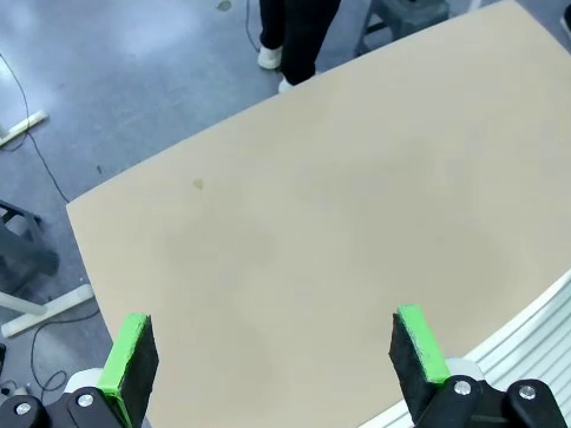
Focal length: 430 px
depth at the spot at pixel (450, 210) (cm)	73.2
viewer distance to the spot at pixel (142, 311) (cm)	69.4
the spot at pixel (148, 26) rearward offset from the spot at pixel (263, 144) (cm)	134.1
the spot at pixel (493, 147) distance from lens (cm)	77.3
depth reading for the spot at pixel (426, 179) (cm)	75.6
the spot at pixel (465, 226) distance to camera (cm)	72.1
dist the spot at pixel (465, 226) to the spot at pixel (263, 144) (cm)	40.2
